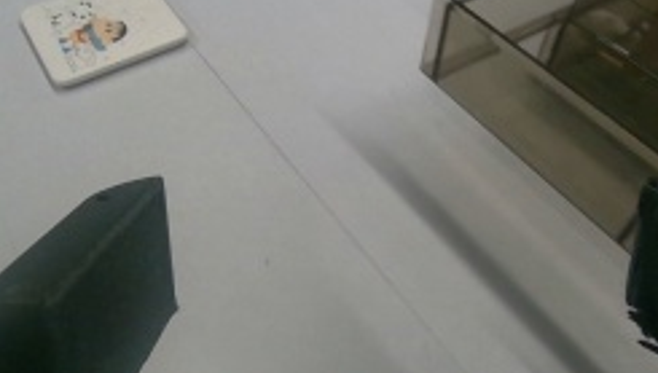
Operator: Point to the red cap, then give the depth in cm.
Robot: I don't see a red cap.
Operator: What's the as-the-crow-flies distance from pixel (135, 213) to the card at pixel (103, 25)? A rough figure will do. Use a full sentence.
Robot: The vector from pixel (135, 213) to the card at pixel (103, 25) has a length of 20 cm.
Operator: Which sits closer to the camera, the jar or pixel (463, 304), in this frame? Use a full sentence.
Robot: I can't see the jar here.
